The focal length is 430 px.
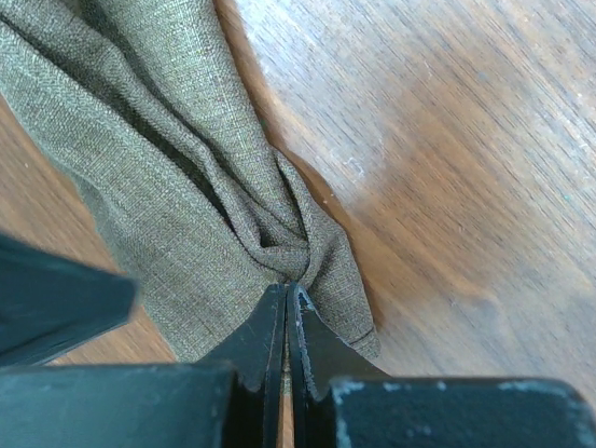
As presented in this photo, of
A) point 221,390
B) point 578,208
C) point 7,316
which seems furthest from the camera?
point 578,208

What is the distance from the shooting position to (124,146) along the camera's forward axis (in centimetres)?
16.1

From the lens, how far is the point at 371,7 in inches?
5.20

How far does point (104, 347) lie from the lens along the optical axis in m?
0.224

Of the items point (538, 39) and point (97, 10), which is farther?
point (97, 10)

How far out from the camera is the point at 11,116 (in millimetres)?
195

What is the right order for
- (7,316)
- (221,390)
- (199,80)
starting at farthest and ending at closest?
(199,80)
(7,316)
(221,390)

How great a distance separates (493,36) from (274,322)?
101 millimetres

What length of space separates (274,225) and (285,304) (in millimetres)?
45

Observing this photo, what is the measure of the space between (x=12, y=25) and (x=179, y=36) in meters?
0.059

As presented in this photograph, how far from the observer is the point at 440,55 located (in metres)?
0.130

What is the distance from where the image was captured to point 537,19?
0.391 feet

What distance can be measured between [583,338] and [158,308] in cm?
16.1

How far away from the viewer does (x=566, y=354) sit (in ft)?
0.469

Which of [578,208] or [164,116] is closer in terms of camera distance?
[578,208]

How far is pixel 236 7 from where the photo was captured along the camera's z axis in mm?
146

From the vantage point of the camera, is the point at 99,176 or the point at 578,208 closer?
the point at 578,208

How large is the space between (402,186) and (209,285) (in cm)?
8.7

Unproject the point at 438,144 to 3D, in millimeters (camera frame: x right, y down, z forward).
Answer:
(45, -25, 137)

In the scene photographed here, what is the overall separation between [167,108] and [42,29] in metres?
0.049

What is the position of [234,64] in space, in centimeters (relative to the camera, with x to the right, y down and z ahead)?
(-2.3, -5.6, 15.2)

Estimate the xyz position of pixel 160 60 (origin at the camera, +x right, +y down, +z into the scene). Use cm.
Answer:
(-5.1, -6.0, 15.6)

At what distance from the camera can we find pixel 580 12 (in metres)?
0.116
